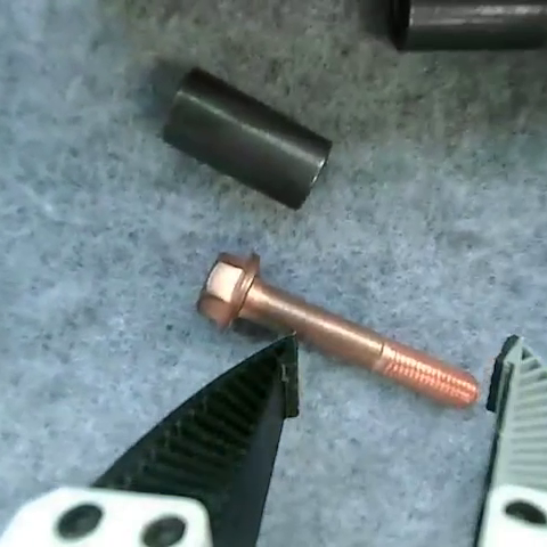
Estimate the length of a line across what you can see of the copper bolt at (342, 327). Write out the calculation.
True size ≈ 7.1 cm
Edges: (207, 279), (468, 373)
Size in pixels = √((468 - 207)² + (373 - 279)²) = 277 px
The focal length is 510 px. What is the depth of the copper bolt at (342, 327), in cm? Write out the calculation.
Depth = focal length × true size / size in pixels = 510 × 7.1 / 277 = 13.1 cm
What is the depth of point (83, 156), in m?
0.121
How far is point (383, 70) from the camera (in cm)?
12.3
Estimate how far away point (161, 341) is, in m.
0.129
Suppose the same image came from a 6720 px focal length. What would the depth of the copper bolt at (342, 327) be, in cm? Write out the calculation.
Depth = focal length × true size / size in pixels = 6720 × 7.1 / 277 = 172.2 cm
